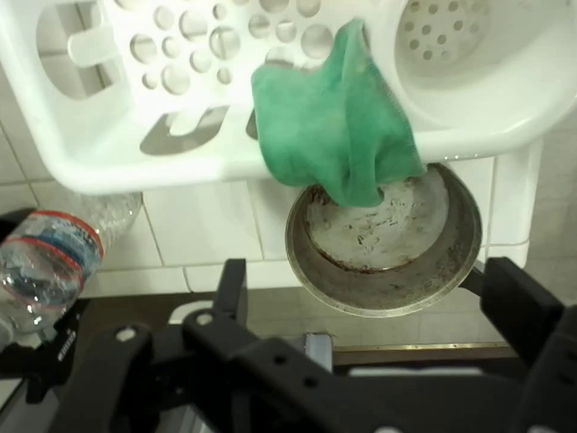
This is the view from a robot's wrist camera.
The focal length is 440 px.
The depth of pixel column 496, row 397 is 8.9cm.
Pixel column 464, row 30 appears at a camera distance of 32.6cm.
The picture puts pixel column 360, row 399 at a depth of 7.7cm.
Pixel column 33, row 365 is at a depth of 47.6cm.
